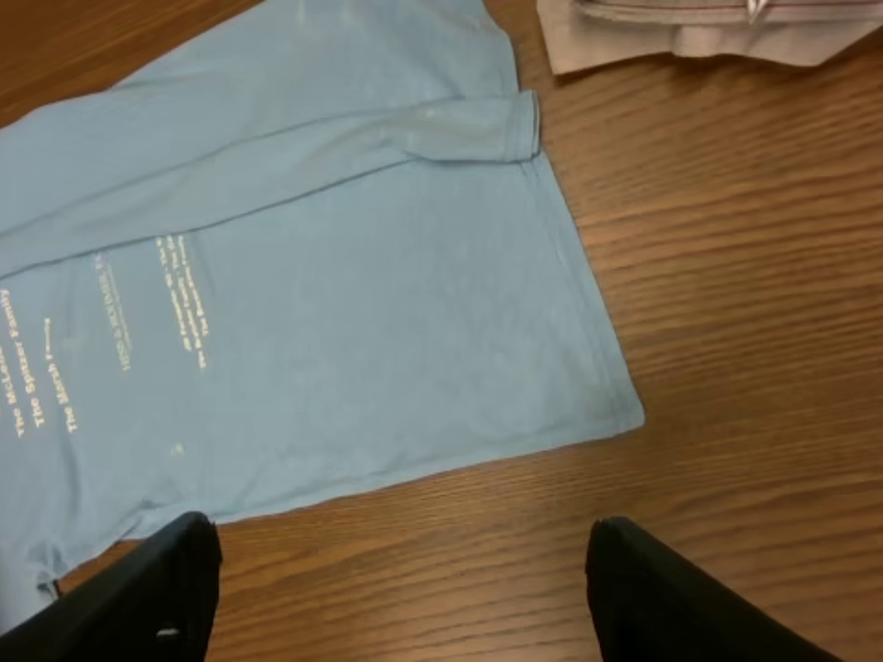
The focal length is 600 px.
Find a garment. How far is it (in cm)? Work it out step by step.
Pixel: (219, 300)
Endpoints: (114, 87), (238, 518)
Span in the image = sqrt((238 - 114)**2 + (518 - 87)**2) = 448 px
Actual span ~ 32.1 cm
Distance = focal length * actual span / span in the image = 600 * 32.1 / 448 = 43.0 cm
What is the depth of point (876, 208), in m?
0.304
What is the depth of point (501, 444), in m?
0.356
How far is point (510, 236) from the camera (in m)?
0.354
